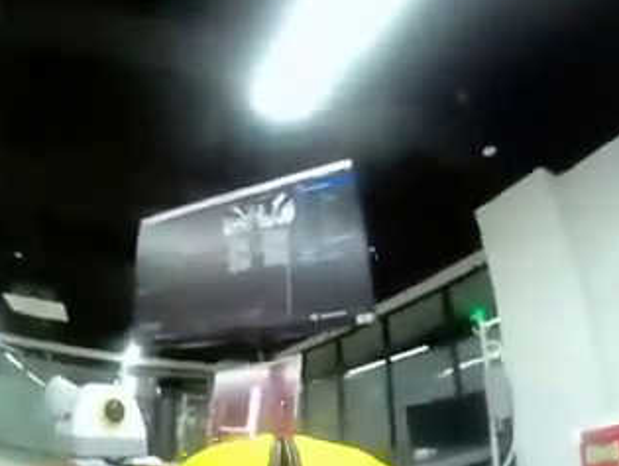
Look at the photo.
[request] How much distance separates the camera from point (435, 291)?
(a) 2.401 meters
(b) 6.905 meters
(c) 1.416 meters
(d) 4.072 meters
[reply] (d)
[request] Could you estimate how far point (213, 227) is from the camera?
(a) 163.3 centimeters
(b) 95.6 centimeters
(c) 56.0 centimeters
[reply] (b)
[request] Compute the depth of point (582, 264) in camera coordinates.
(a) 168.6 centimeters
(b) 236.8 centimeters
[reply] (b)
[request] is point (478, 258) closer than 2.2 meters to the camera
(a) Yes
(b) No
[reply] (b)
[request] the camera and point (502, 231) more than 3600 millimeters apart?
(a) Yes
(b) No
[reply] (b)
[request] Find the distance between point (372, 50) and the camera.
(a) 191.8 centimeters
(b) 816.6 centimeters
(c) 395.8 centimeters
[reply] (a)
